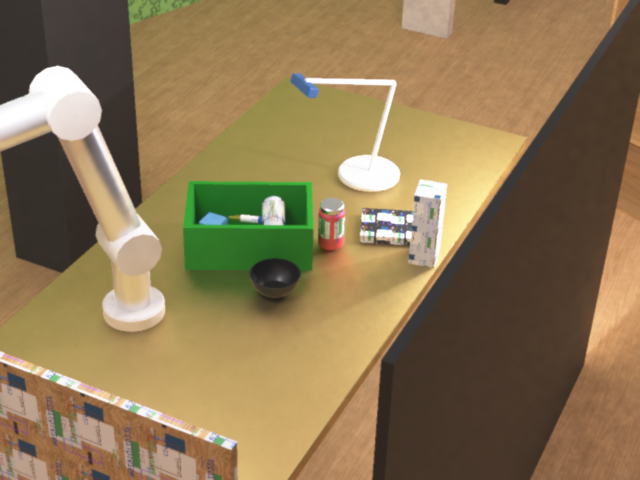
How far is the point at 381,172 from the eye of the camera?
3.13 meters

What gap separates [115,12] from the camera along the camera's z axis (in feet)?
12.36

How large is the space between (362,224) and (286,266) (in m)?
0.27

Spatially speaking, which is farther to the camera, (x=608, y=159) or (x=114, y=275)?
(x=608, y=159)

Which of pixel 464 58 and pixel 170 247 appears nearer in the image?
pixel 170 247

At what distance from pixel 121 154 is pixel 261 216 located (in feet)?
4.11

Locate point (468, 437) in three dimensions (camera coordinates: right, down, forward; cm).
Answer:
(28.8, 38.2, 229.6)

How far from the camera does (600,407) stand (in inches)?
138.89

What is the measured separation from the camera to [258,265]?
8.979 feet

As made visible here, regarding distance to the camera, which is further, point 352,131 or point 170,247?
point 352,131

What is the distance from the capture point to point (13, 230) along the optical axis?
13.084 ft

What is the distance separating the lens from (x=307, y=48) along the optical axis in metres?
5.44

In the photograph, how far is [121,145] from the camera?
4.02 meters

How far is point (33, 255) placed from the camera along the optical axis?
400.9cm

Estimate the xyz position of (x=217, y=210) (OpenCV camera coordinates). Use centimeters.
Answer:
(-25.2, -7.3, 291.7)

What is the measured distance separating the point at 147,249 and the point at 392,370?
0.97 metres

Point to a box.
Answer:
(427, 223)

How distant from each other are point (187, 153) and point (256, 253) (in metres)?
1.96

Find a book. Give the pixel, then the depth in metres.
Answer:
(386, 226), 2.921 metres
